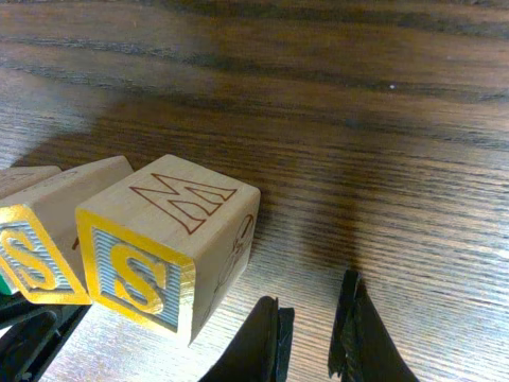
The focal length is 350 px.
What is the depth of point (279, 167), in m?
0.09
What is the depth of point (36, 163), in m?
0.12
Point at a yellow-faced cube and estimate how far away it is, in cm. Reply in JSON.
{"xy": [165, 224], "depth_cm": 7.2}
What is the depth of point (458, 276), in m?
0.08
